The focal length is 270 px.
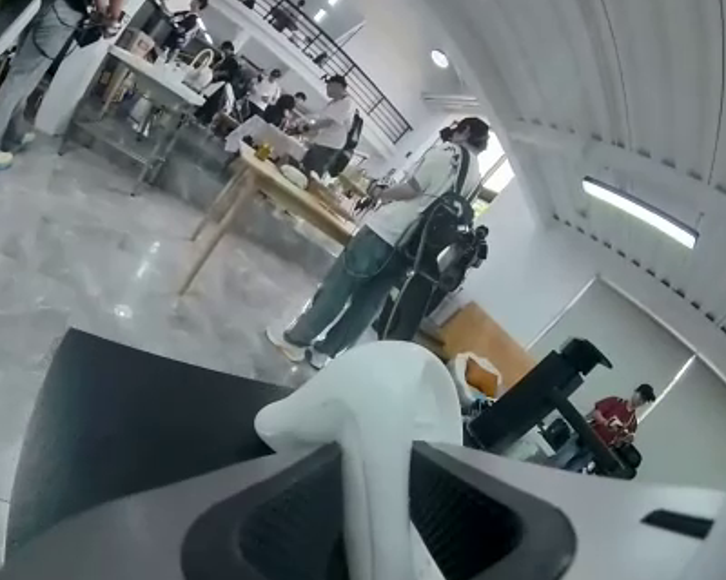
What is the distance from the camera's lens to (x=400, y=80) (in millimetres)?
6092

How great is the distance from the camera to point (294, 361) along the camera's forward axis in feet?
4.954

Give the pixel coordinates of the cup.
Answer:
[391, 562]

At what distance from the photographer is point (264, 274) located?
2.150m

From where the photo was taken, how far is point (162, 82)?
1.259 m

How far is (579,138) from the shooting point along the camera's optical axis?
200.5 centimetres

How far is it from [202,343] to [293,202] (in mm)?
782

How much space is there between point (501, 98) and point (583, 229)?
2.220 m

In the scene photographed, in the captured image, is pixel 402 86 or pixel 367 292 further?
pixel 402 86

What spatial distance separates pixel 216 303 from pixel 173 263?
0.361 m

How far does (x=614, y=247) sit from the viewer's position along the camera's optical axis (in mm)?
2853

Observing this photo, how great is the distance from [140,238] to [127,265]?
29.9cm

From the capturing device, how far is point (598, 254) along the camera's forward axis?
122.80 inches

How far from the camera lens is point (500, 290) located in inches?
158.52

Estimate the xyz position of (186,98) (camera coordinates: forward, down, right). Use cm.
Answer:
(140.4, -125.5, -114.3)

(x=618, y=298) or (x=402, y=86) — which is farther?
(x=402, y=86)

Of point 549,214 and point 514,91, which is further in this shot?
point 549,214

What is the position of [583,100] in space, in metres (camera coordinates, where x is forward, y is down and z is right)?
(1.644, -1.600, 1.810)
